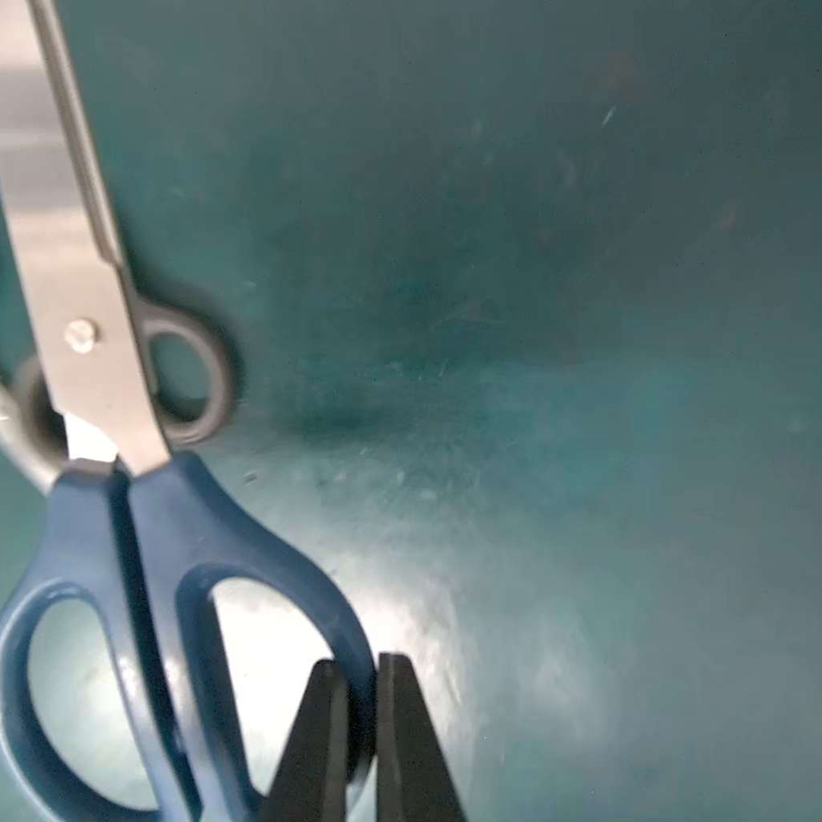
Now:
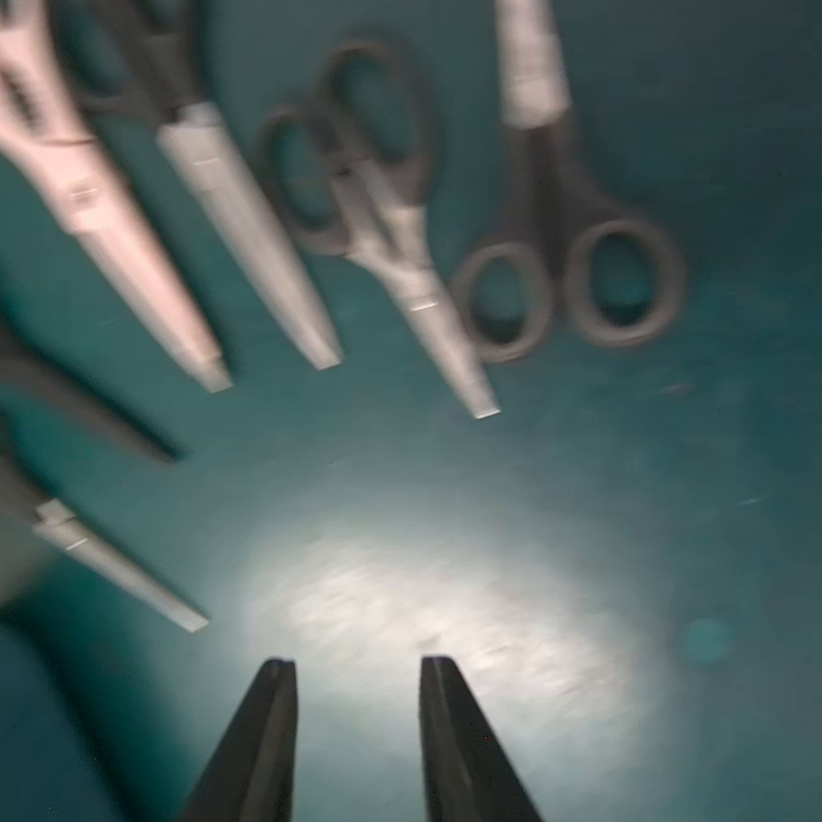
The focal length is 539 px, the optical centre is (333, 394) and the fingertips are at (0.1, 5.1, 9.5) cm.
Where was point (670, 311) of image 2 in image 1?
[223, 407]
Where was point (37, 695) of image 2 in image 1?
out of view
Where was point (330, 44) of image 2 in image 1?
out of view
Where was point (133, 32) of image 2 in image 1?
out of view
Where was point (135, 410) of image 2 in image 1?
out of view
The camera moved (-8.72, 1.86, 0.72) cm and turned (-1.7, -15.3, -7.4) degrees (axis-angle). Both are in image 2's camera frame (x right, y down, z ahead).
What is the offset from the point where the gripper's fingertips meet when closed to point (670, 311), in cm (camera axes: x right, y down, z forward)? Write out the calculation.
Same point in image 1: (223, 407)
Lens distortion: small
With the camera's turn undone = (223, 407) rotated by (1.7, 15.3, 7.4) degrees = (368, 386)
Shift in x = 368 - 670 = -302 px
Pixels from centre = 368 - 333 = 35 px
Depth = (focal length × move right - pixels from centre × move ahead) / shift = (539 × (-8.72) - 35 × 0.72) / (-302) = (-4700.08 - 25.2) / (-302) = -4725.28 / (-302) = 15.6 cm
Right of the camera ≈ 9.7 cm
Down from the camera ≈ -2.2 cm
From the fingertips = (right, down, depth) - fingertips = (9.7, -2.2, 15.6) - (0.1, 5.1, 9.5) = (9.6, -7.3, 6.1) cm
If I closed now, would that point be between the fingertips? no
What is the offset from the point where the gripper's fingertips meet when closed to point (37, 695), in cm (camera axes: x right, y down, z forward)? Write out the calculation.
Same point in image 1: out of view, so can't triangulate
Estimated depth ≈ 25.8 cm
Right of the camera ≈ -14.2 cm
Down from the camera ≈ 13.5 cm
From the fingertips = (right, down, depth) - fingertips = (-14.2, 13.5, 25.8) - (0.1, 5.1, 9.5) = (-14.3, 8.4, 16.3) cm
If I closed now, would that point be between the fingertips? no
